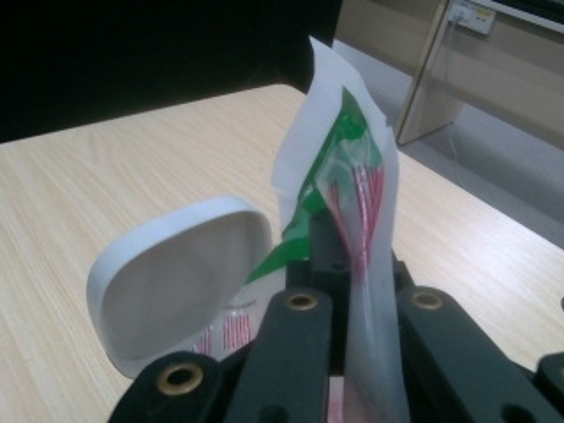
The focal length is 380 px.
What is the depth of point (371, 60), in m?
2.22
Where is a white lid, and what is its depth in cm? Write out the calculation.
Position in the image: (168, 274)
Edges: (96, 326), (265, 220)
Span in the image = sqrt((265 - 96)^2 + (326 - 220)^2) = 199 px
True span ≈ 7.0 cm
Depth = focal length * true span / span in the image = 380 * 7.0 / 199 = 13.4 cm
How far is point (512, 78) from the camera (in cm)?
151.0
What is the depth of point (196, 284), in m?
0.15
